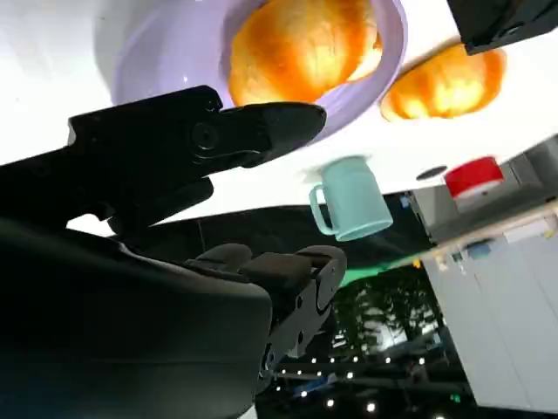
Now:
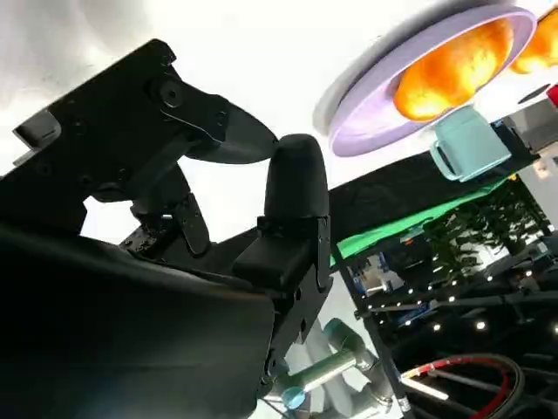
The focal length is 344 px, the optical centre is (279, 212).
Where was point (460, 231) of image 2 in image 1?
[367, 308]
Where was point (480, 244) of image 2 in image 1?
[383, 325]
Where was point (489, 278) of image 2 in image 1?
[387, 360]
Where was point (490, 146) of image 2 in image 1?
[372, 205]
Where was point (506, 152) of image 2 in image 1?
[387, 216]
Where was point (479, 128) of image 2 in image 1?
[366, 184]
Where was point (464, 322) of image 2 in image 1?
[356, 402]
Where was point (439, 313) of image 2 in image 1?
[336, 389]
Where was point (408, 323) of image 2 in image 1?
[304, 394]
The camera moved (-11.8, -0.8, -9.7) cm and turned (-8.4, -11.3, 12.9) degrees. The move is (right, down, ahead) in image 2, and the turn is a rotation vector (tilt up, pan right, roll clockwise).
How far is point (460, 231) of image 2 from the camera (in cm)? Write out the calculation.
In image 1: (367, 308)
Lens distortion: small
With the camera's turn undone = (367, 308) rotated by (8.4, 11.3, -12.9) degrees = (455, 230)
Disparity in x = 455 - 460 = -5 px, too small to triangulate
Depth ≈ 399.9 cm
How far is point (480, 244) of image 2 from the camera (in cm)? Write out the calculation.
In image 1: (383, 325)
Lens distortion: small
With the camera's turn undone = (383, 325) rotated by (8.4, 11.3, -12.9) degrees = (476, 244)
Disparity in x = 476 - 480 = -4 px, too small to triangulate
Depth ≈ 400.4 cm
